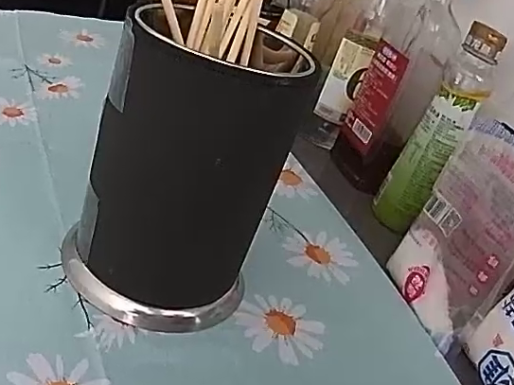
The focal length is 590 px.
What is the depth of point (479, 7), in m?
0.45
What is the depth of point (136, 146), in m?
0.29
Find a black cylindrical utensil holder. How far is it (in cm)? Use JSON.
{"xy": [196, 136], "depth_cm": 27.1}
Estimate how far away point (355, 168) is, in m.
0.55
